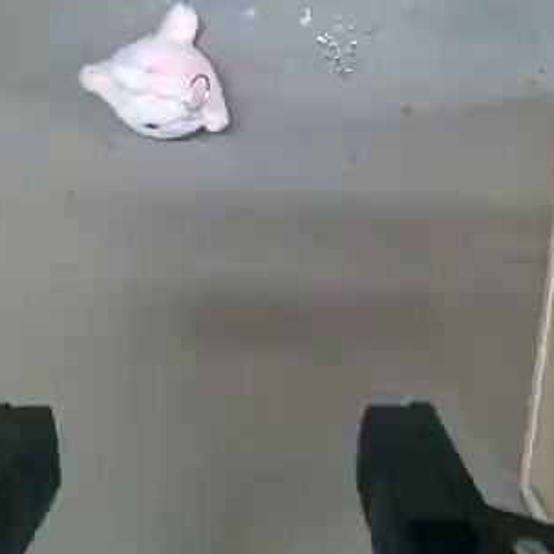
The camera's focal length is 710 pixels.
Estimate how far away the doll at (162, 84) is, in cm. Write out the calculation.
True size ≈ 7.7 cm
Opposite edges: (134, 42), (196, 133)
Apparent size = √((196 − 134)² + (133 − 42)²) = 110 px
Depth = focal length × true size / apparent size = 710 × 7.7 / 110 = 49.7 cm
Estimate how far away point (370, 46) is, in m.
0.548
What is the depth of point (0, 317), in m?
0.593
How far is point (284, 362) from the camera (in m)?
0.593
